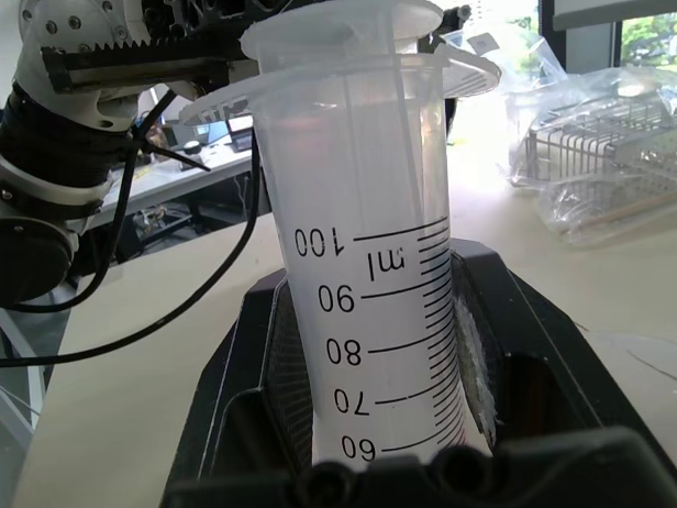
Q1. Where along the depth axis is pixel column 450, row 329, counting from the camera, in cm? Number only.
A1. 8.3

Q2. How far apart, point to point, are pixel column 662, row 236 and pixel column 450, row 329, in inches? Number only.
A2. 17.4

